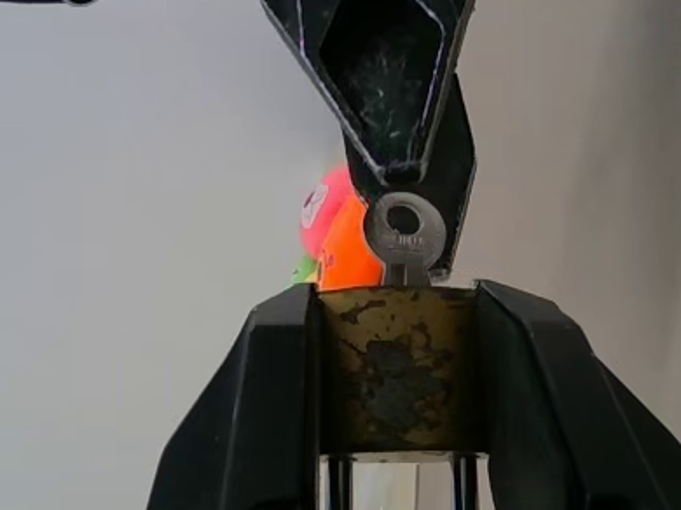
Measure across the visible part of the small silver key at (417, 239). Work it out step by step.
True span ~ 1.1 cm
Opposite edges: (367, 239), (446, 239)
Apparent span = 446 - 367 = 79 px
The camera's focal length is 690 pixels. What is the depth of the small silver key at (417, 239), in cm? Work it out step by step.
Distance = focal length * true span / apparent span = 690 * 1.1 / 79 = 9.6 cm
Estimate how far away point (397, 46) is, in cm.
8.4
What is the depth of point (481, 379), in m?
0.09
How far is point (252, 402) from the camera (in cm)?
6.8
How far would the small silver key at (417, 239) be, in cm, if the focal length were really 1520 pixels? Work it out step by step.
Distance = focal length * true span / apparent span = 1520 * 1.1 / 79 = 21.2 cm
